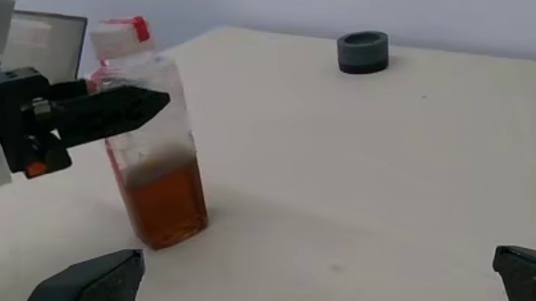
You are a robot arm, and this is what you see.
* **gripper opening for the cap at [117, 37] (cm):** 2.3
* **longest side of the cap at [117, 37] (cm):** 3.7
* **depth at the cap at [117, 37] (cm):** 31.9
